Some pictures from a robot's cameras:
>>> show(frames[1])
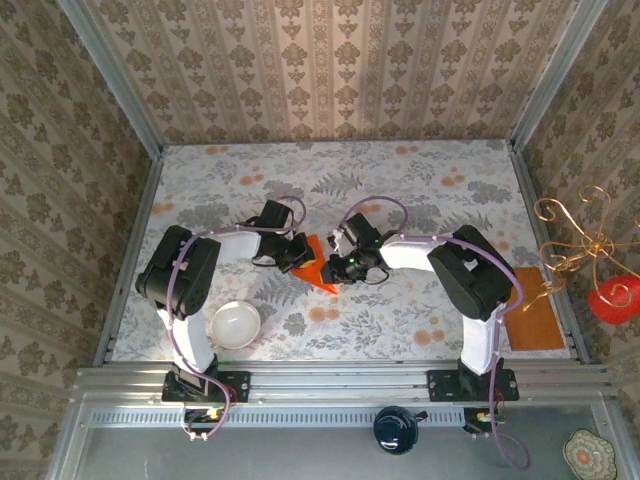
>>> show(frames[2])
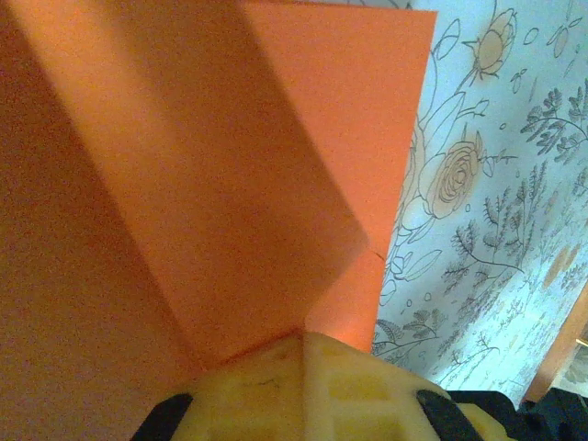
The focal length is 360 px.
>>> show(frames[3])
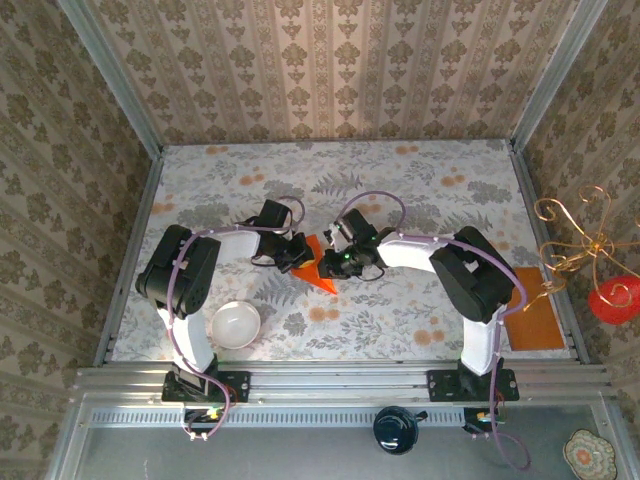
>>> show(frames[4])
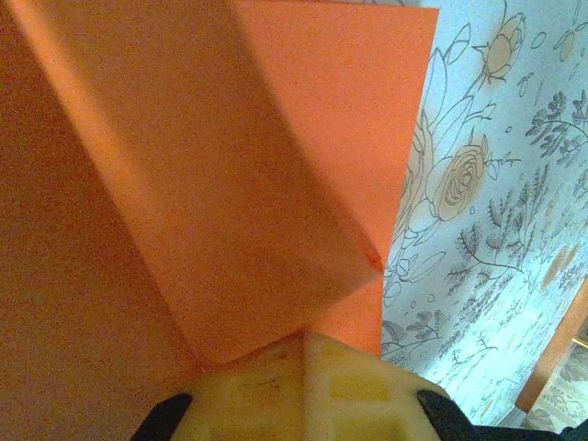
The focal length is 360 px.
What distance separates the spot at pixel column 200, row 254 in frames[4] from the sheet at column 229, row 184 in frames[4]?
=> 1.5 cm
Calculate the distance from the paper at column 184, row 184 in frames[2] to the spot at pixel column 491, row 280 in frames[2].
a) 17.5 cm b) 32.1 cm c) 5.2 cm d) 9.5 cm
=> a
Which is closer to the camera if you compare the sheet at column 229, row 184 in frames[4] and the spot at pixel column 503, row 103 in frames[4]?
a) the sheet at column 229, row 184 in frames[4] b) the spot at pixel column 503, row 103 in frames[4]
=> a
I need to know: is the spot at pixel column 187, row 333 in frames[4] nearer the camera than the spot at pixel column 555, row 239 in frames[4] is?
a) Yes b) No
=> a
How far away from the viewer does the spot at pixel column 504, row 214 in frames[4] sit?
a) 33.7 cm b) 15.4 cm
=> b
